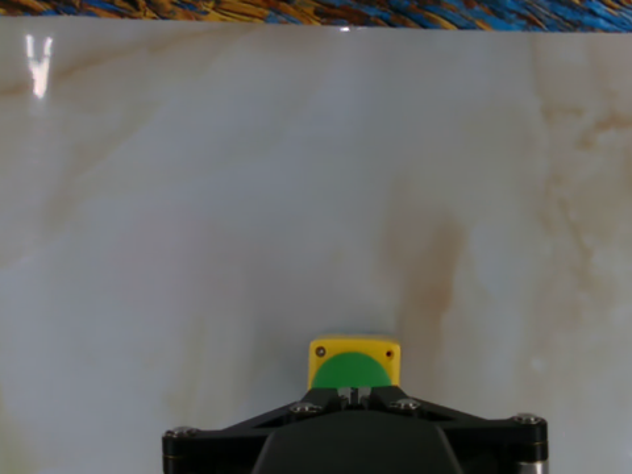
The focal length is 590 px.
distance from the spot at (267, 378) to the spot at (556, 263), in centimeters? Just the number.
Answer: 26.5
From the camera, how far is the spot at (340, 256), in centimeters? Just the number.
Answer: 51.1
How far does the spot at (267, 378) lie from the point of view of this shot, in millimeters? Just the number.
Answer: 510
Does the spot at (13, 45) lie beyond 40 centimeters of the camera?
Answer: yes
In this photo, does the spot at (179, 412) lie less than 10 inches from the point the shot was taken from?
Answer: no
